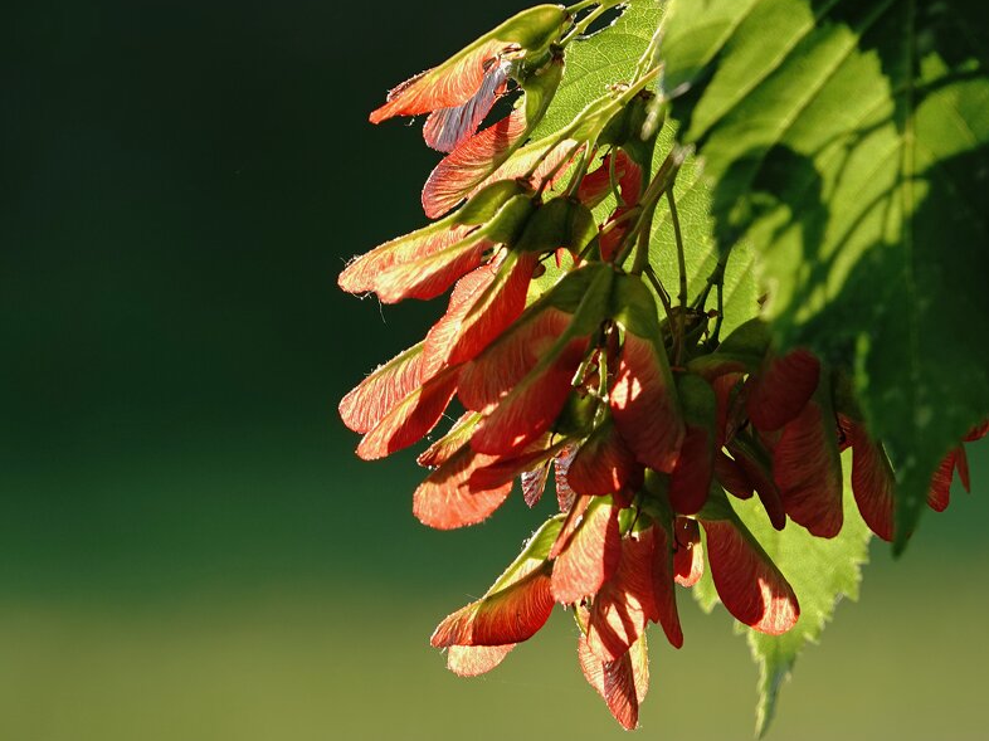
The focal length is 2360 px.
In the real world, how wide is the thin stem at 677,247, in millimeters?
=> 1mm
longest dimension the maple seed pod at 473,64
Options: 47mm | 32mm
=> 32mm
